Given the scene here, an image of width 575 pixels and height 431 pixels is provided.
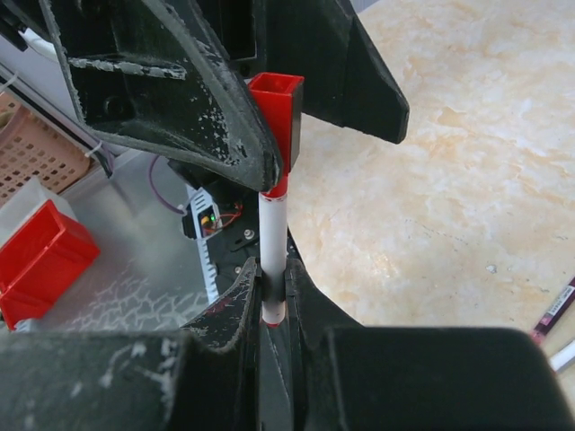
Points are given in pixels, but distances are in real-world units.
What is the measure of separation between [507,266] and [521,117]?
0.182 m

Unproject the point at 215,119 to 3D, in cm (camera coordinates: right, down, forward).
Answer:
(-1.8, -2.5, 8.8)

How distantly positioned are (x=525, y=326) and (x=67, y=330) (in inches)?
23.21

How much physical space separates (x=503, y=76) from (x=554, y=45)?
0.065 metres

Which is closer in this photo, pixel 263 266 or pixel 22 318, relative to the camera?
pixel 263 266

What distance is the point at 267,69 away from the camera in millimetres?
145

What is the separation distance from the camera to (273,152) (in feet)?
0.267

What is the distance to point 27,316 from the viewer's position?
0.555m

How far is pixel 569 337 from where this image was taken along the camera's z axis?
0.277 meters

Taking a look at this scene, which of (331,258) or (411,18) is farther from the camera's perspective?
(411,18)

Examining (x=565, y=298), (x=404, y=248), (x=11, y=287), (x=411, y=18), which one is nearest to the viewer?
(x=565, y=298)

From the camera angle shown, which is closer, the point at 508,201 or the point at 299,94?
the point at 299,94

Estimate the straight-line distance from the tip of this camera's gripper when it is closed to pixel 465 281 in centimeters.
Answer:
25.4

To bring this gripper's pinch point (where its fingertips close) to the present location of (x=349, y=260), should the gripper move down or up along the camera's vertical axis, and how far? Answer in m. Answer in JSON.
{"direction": "down", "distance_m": 0.028}

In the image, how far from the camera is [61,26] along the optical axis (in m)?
0.102

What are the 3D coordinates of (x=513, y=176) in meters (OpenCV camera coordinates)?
(0.234, -0.043, 0.361)

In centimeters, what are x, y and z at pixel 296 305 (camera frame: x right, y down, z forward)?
(0.2, 2.4, 9.5)

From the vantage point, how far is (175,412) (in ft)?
0.117

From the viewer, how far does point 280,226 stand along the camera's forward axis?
0.372 feet

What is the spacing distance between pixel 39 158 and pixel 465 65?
0.776 meters

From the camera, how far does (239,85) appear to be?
0.082 meters

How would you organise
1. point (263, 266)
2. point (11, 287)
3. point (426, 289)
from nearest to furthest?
point (263, 266) → point (426, 289) → point (11, 287)

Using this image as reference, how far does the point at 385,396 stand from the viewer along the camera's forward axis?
1.23 inches

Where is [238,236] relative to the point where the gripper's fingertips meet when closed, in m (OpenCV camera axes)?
(-0.062, 0.004, 0.325)

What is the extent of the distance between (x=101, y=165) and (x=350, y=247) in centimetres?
57.2

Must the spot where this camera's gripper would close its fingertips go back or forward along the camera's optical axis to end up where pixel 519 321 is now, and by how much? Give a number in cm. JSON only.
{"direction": "forward", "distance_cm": 14.8}

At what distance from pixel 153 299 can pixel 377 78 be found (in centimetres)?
46.2
